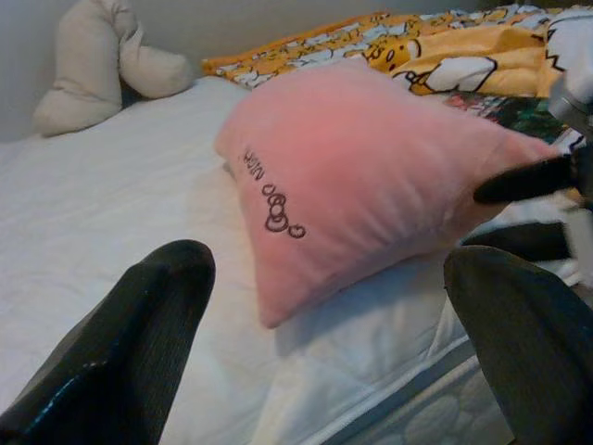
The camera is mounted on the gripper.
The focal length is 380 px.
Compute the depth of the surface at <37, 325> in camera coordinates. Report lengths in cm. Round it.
Maybe 40 cm.

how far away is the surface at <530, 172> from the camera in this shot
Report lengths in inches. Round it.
Maybe 11 in.

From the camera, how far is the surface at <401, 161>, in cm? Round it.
Its depth is about 30 cm.

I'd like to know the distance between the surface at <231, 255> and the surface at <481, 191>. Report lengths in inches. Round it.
Approximately 10 in.

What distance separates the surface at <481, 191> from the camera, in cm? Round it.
The depth is 30 cm.

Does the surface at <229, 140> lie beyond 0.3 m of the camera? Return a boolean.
true

